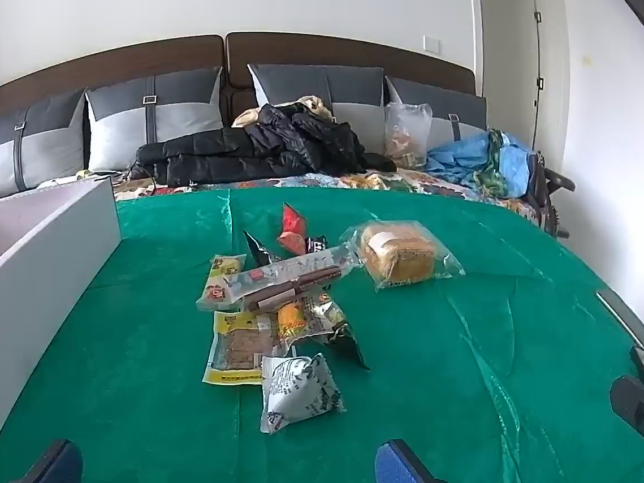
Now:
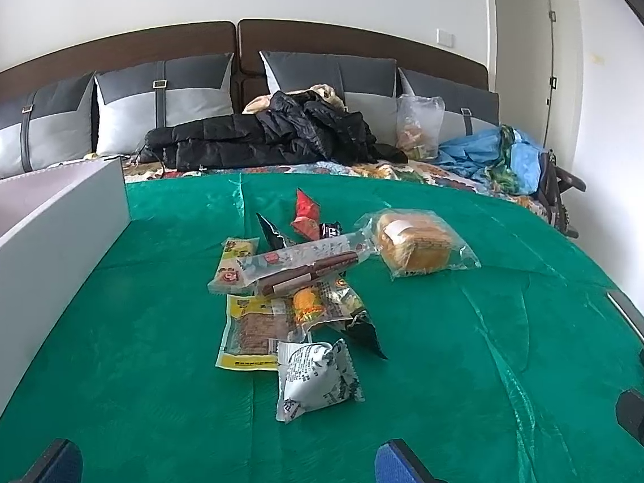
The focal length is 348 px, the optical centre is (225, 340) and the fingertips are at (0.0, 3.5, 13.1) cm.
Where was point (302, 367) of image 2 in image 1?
[283, 381]
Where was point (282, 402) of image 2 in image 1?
[266, 415]
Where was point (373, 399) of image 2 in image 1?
[356, 408]
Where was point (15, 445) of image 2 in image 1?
[14, 459]
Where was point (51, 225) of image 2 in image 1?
[44, 247]
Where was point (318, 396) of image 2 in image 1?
[300, 408]
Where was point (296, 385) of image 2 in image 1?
[278, 398]
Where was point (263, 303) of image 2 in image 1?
[249, 319]
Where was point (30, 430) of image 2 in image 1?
[28, 444]
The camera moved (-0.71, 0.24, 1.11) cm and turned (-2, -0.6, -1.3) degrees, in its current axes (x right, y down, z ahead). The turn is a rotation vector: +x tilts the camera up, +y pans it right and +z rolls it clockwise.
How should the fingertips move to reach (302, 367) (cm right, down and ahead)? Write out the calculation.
Same point in image 1: (283, 381)
Lens distortion: small
Without the rotation = (283, 381) rotated by (2, 0.6, 1.3) degrees = (286, 370)
Parallax in x = 286 − 302 = -16 px
Pixels from centre = 286 − 225 = 61 px
Depth = (focal length × move right − pixels from centre × move ahead) / parallax = (348 × (-0.71) − 61 × 1.11) / (-16) = (-247.08 − 67.71) / (-16) = -314.79 / (-16) = 19.7 cm
Right of the camera = (x − centre x) × depth / focal length = (302 − 225) × 19.7 / 348 = 4.4 cm
Down from the camera = (y − centre y) × depth / focal length = (367 − 340) × 19.7 / 348 = 1.5 cm
Offset = (right, down, depth) − fingertips = (4.4, 1.5, 19.7) − (0.0, 3.5, 13.1) = (4.4, -2.0, 6.6) cm
If I closed now, would that point be between the fingertips? no
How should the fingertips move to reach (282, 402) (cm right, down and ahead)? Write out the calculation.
Same point in image 1: (266, 415)
Lens distortion: small
Without the rotation = (266, 415) rotated by (2, 0.6, 1.3) degrees = (268, 403)
Parallax in x = 268 − 282 = -14 px
Pixels from centre = 268 − 225 = 43 px
Depth = (focal length × move right − pixels from centre × move ahead) / parallax = (348 × (-0.71) − 43 × 1.11) / (-14) = (-247.08 − 47.73) / (-14) = -294.81 / (-14) = 21.1 cm
Right of the camera = (x − centre x) × depth / focal length = (282 − 225) × 21.1 / 348 = 3.5 cm
Down from the camera = (y − centre y) × depth / focal length = (402 − 340) × 21.1 / 348 = 3.8 cm
Offset = (right, down, depth) − fingertips = (3.5, 3.8, 21.1) − (0.0, 3.5, 13.1) = (3.5, 0.3, 8.0) cm
If I closed now, would that point be between the fingertips? no
